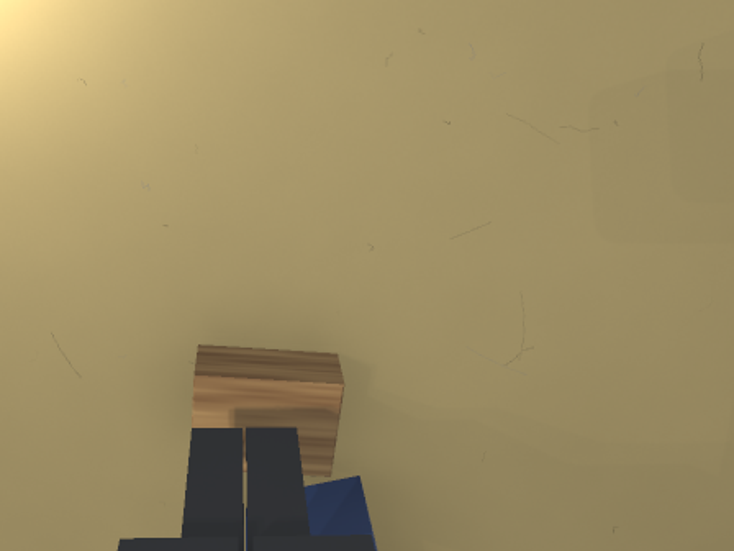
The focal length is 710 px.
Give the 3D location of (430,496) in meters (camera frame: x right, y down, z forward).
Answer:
(0.018, 0.065, 0.216)

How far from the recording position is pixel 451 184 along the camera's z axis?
0.586ft

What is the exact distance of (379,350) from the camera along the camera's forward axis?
0.194 meters

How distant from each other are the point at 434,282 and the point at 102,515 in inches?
4.71

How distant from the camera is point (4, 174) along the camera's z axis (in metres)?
0.160

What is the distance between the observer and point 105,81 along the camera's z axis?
0.156m

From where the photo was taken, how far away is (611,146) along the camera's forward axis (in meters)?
0.181

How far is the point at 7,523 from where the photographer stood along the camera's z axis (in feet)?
0.654

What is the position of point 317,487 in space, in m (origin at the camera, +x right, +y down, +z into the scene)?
(-0.015, 0.062, 0.207)

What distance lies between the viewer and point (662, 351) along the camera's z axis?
8.15 inches

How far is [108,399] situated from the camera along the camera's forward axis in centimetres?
18.8

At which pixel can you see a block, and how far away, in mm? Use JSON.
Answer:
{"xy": [272, 397], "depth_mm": 176}
